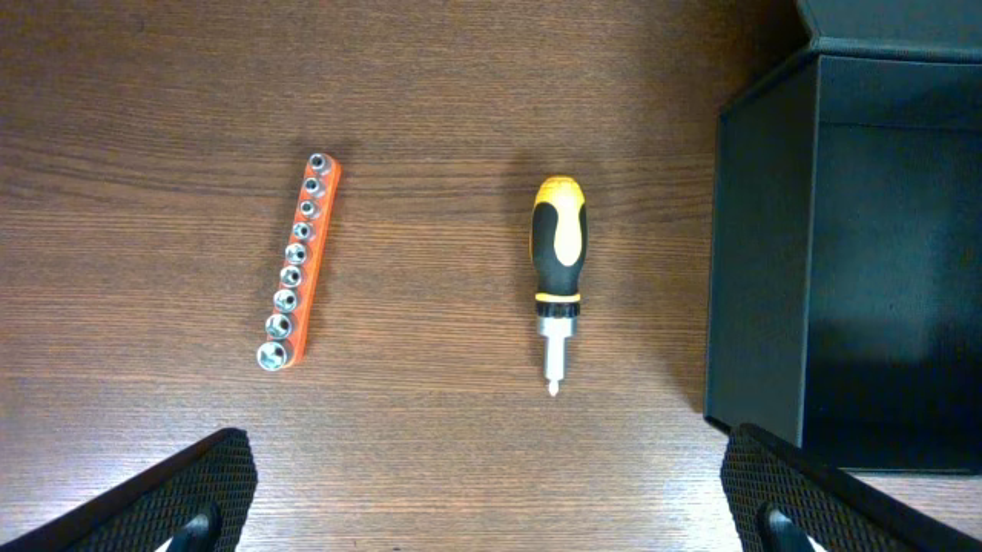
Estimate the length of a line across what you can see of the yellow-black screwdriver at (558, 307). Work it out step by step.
Physical size ~ 11.3 cm
Opposite edges: (558, 177), (558, 384)
Size in the image = 384 - 177 = 207 px
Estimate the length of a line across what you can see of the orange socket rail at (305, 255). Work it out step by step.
Physical size ~ 11.9 cm
Opposite edges: (275, 370), (331, 158)
Size in the image = sqrt((331 - 275)**2 + (370 - 158)**2) = 219 px
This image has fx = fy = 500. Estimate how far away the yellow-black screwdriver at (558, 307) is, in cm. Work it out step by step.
Distance = focal length * physical size / size in the image = 500 * 11.3 / 207 = 27.3 cm
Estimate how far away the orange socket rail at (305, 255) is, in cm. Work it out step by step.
Distance = focal length * physical size / size in the image = 500 * 11.9 / 219 = 27.2 cm
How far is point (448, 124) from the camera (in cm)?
28.8
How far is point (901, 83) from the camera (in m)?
0.23
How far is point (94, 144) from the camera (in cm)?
28.4
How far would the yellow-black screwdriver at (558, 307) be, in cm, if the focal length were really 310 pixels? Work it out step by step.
Distance = focal length * physical size / size in the image = 310 * 11.3 / 207 = 16.9 cm
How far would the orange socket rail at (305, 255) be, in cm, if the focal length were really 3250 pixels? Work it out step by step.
Distance = focal length * physical size / size in the image = 3250 * 11.9 / 219 = 176.6 cm
